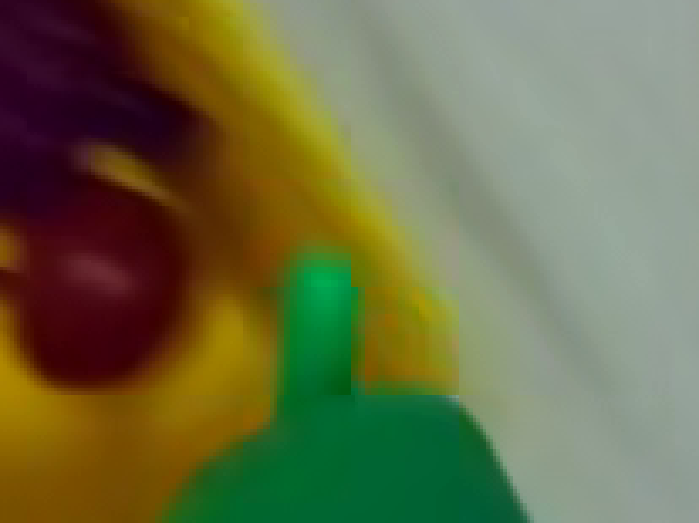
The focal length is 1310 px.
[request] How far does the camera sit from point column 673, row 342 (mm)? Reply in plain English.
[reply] Point column 673, row 342 appears at a camera distance of 331 mm.
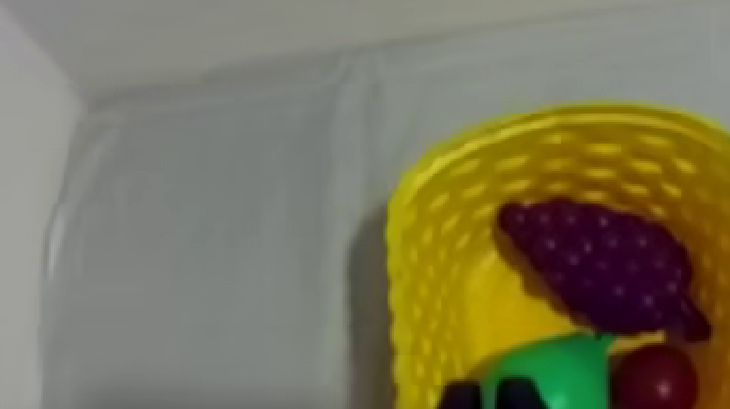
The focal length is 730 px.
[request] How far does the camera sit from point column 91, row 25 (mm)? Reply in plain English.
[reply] Point column 91, row 25 appears at a camera distance of 529 mm.
